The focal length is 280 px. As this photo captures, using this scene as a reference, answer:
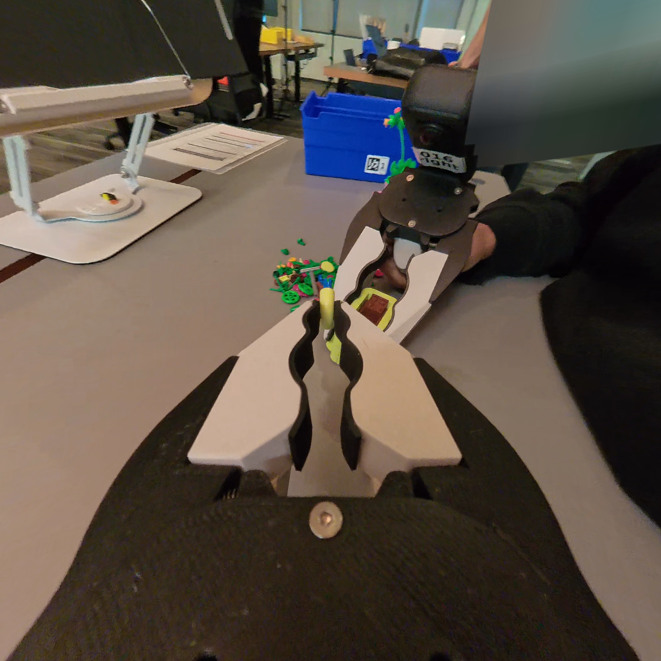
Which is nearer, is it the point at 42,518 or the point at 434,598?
the point at 434,598

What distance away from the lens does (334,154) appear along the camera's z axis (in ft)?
1.676

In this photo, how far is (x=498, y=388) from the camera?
0.244 metres

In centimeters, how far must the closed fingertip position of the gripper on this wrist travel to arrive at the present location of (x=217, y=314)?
16.4

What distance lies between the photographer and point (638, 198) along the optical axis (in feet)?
0.830

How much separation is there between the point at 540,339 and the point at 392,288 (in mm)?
163

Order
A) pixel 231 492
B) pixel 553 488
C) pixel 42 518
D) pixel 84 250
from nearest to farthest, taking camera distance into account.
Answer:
pixel 231 492 → pixel 42 518 → pixel 553 488 → pixel 84 250

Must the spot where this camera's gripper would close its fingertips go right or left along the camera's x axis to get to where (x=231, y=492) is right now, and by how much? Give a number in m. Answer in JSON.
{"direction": "left", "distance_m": 0.021}

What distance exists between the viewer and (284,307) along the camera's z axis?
0.947ft

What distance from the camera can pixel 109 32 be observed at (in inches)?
10.54

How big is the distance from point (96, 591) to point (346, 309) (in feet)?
0.339

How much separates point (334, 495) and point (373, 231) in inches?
7.87

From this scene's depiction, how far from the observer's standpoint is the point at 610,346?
0.745 ft

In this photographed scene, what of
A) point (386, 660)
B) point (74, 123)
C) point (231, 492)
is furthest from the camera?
point (74, 123)

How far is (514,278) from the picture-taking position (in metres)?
0.363

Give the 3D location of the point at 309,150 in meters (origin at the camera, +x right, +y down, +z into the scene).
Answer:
(-0.038, -0.329, 0.509)

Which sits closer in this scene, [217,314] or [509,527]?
[509,527]

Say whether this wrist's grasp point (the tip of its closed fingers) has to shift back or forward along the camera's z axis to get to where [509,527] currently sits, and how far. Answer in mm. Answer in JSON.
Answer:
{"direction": "back", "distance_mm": 100}

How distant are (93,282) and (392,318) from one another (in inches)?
12.01

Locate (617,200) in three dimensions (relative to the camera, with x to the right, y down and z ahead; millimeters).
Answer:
(315, -143, 305)

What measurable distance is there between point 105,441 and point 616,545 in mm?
333

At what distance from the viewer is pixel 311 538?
0.156ft

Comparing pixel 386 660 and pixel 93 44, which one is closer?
pixel 386 660

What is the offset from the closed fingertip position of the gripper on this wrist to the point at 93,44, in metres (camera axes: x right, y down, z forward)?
(-0.220, -0.252, 0.105)

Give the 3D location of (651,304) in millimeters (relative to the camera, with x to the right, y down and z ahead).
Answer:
(243, -20, 211)

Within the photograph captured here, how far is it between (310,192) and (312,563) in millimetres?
529

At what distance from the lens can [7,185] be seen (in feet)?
6.018
